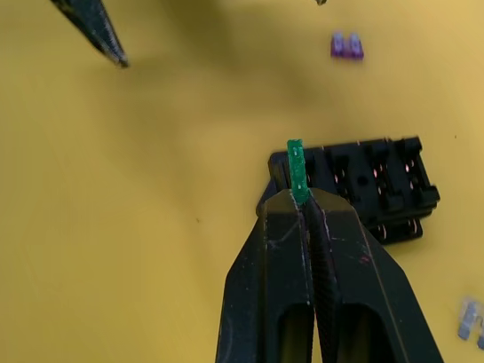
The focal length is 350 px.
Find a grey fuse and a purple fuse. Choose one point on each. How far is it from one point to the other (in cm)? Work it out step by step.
Grey fuse: pixel (480, 321), depth: about 15.5 cm
Purple fuse: pixel (346, 46), depth: about 19.5 cm
Difference across the image: about 14.8 cm
Depth difference = 19.5 - 15.5 = 4.0 cm
Straight-line distance = sqrt(difference across the image^2 + depth difference^2) = sqrt(14.8^2 + 4.0^2) = 15.3 cm
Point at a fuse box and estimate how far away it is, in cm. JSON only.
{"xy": [367, 187], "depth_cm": 14.3}
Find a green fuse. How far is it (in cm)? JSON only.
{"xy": [295, 167], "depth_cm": 10.1}
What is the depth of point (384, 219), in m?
0.143
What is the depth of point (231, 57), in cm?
18.3
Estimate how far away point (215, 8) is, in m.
0.190
